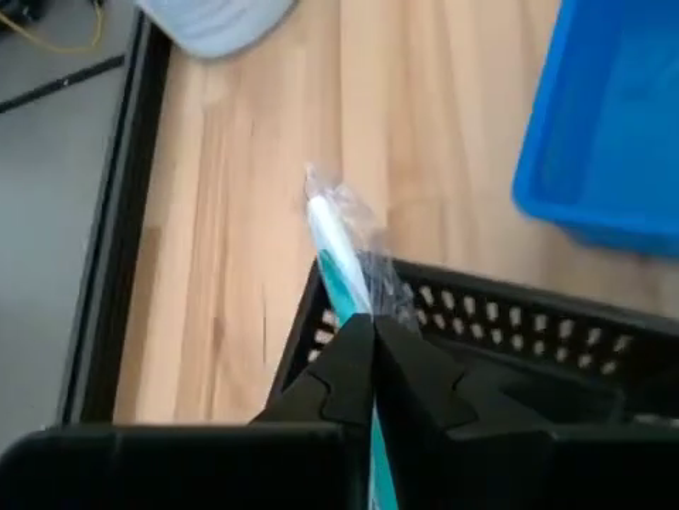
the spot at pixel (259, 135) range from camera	25.6 cm.
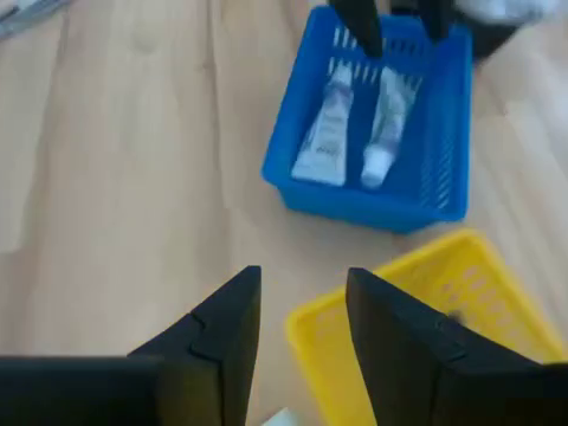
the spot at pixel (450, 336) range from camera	6.8 cm.
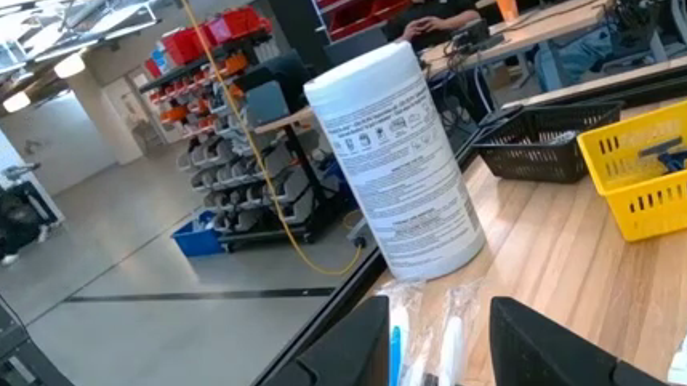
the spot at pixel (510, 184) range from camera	62.4 cm.
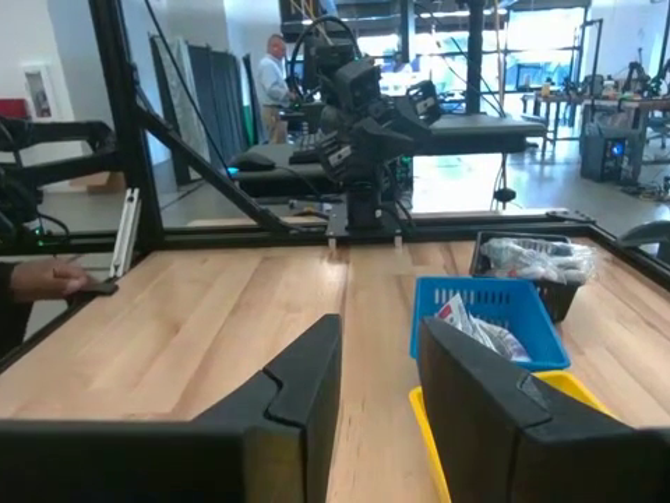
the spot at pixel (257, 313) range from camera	53.4 cm.
